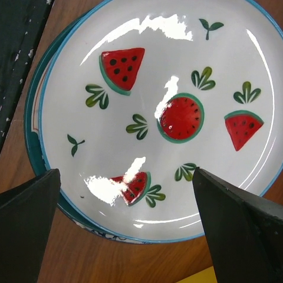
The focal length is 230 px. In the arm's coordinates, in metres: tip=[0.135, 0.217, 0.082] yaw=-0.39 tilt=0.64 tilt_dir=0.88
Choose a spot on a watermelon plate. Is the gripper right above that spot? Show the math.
Watermelon plate: pixel (170, 59)
Going straight down, the gripper lands at: (114, 152)
Error right in the image ≈ 0.043 m
Error up in the image ≈ 0.073 m
Image right, in the arm's axes = (cos(yaw), sin(yaw)) = (cos(-0.39), sin(-0.39)) = (0.925, -0.380)
Image up, in the arm's axes = (-sin(yaw), cos(yaw)) = (0.380, 0.925)
Move = error right × image right + error up × image up = 0.043 × (0.925, -0.380) + 0.073 × (0.380, 0.925) = (0.068, 0.051) m
Target = tip + move = (0.135, 0.217) + (0.068, 0.051) = (0.203, 0.268) m
Length of the move = √(0.068² + 0.051²) = 0.085 m
Lined up (within 0.02 m)? 0.085 ≥ 0.02, so no
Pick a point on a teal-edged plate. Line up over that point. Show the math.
Teal-edged plate: pixel (33, 136)
Going straight down, the gripper lands at: (114, 152)
Error right in the image ≈ -0.060 m
Error up in the image ≈ 0.017 m
Image right, in the arm's axes = (cos(yaw), sin(yaw)) = (cos(-0.39), sin(-0.39)) = (0.925, -0.380)
Image up, in the arm's axes = (-sin(yaw), cos(yaw)) = (0.380, 0.925)
Move = error right × image right + error up × image up = -0.060 × (0.925, -0.380) + 0.017 × (0.380, 0.925) = (-0.049, 0.039) m
Target = tip + move = (0.135, 0.217) + (-0.049, 0.039) = (0.086, 0.256) m
Length of the move = √((-0.049)² + 0.039²) = 0.063 m
Lined up to begin with (within 0.02 m)? 0.063 ≥ 0.02, so no
